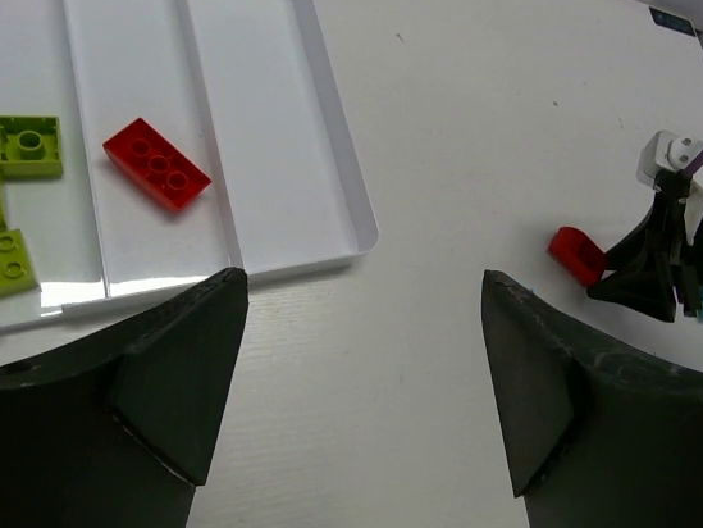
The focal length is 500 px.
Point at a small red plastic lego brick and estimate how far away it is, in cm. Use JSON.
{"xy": [142, 155], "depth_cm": 32.7}
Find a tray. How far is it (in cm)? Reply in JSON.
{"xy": [105, 31], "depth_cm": 36.8}
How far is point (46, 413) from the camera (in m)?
0.062
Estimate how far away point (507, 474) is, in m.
0.399
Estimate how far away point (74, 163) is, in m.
0.329
